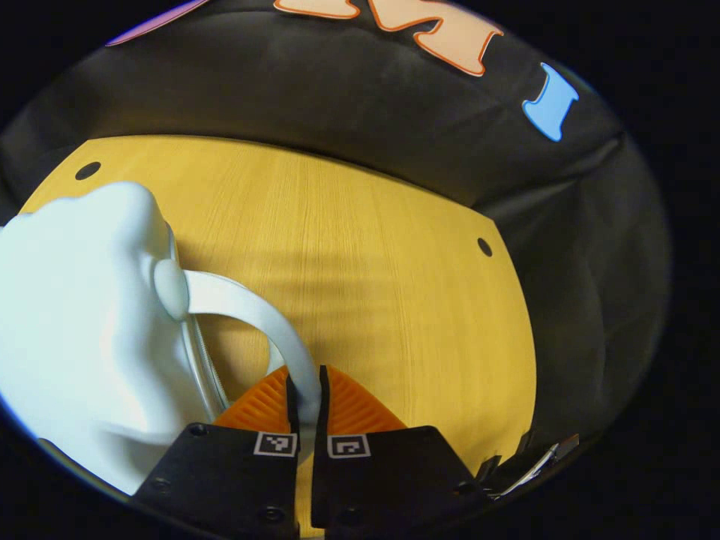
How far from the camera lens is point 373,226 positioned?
14.65 inches

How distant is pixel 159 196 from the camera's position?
221 millimetres

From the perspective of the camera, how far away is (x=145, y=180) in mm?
217

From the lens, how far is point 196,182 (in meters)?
0.260

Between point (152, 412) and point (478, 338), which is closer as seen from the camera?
point (152, 412)

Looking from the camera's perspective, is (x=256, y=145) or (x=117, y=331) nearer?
(x=117, y=331)

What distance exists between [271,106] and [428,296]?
41.9 cm

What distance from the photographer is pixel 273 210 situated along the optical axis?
0.298 metres

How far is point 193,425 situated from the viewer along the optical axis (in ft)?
0.181

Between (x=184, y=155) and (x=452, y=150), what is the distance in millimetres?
490

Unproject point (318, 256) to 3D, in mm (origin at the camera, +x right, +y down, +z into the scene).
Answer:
(-52, -19, 297)

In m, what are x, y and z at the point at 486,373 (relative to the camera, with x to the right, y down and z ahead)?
(0.223, 0.192, 0.331)

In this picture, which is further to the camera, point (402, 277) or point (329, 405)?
point (402, 277)

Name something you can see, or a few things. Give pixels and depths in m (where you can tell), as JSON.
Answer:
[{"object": "pale white hard-shell suitcase", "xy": [67, 330]}, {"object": "yellow wooden table", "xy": [360, 247], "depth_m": 0.337}]

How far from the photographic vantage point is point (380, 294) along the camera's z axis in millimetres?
315

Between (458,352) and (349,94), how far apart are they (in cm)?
47.9

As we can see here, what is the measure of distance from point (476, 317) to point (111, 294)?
0.472 m

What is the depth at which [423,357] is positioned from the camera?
29.9cm
